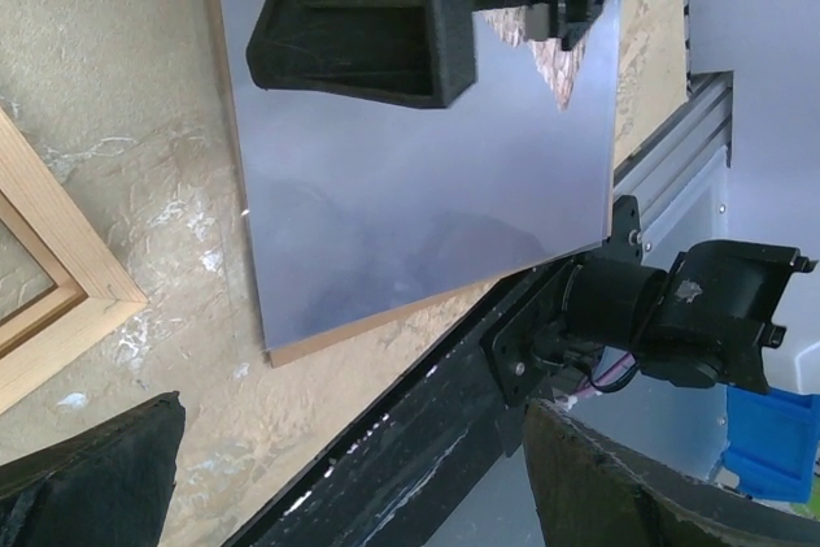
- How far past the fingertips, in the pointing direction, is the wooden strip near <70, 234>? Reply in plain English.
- That'd be 2.4 inches.
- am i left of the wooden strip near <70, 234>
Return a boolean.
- false
